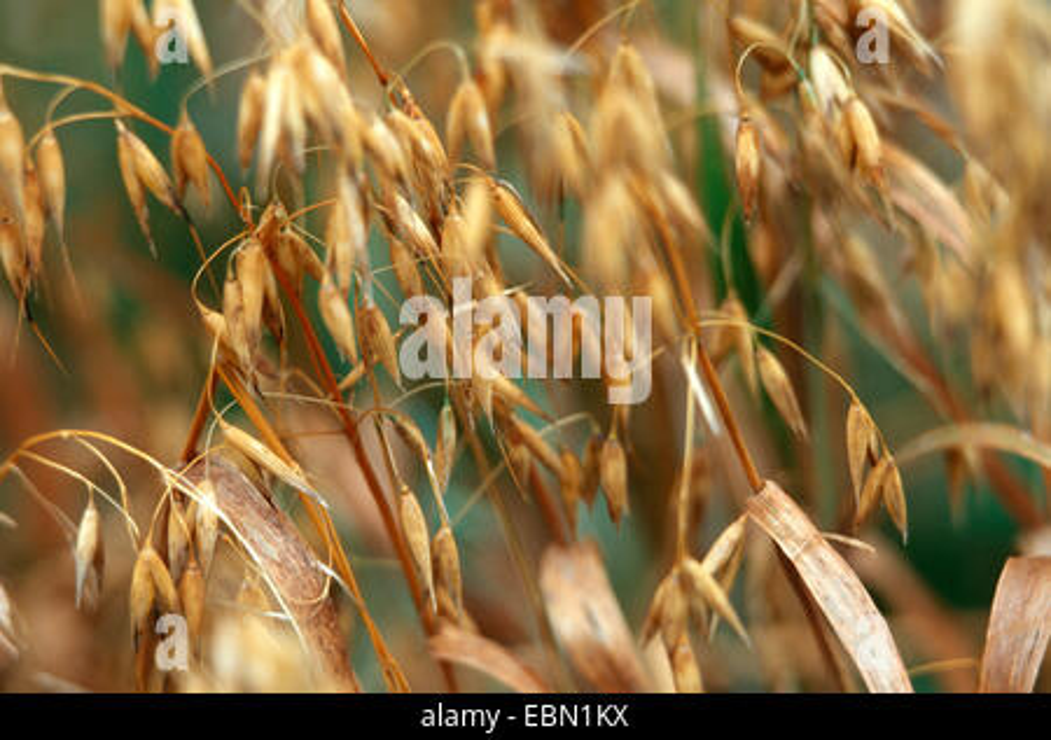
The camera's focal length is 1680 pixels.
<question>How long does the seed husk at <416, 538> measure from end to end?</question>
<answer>Approximately 0.8 inches.</answer>
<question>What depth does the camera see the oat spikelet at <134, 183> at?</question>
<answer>Approximately 11.6 inches.</answer>
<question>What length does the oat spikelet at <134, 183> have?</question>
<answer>around 1.0 inches</answer>
